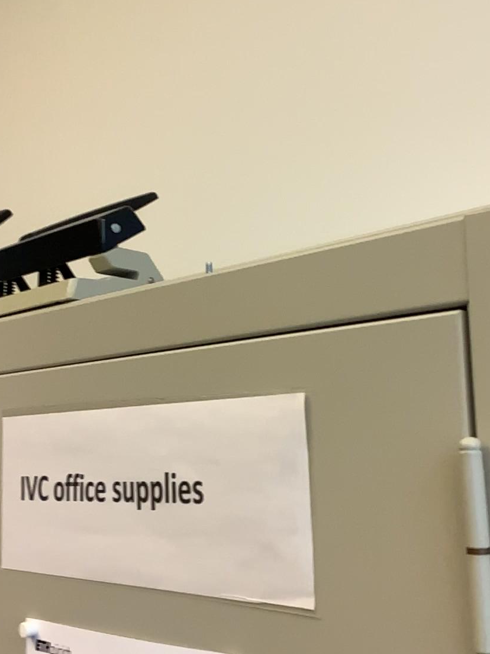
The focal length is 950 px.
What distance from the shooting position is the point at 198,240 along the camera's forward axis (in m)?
1.36

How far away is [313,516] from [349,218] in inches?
28.3

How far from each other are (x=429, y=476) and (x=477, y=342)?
6 centimetres

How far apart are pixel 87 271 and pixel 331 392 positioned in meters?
0.42

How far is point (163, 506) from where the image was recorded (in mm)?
548

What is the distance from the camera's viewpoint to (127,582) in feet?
1.86

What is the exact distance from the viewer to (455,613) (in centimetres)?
40

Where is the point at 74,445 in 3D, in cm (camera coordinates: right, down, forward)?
(-11, 8, 62)

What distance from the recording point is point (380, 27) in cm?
114

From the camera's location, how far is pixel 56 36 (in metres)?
1.69

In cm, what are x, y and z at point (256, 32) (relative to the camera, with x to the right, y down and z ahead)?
(2, -41, 131)

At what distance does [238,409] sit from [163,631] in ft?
0.46

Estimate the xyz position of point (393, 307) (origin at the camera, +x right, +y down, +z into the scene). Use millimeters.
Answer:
(69, -9, 438)

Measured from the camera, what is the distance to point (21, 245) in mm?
862

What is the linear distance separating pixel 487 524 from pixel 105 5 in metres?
1.38

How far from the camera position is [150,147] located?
1.47 meters

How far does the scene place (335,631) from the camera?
0.45 m
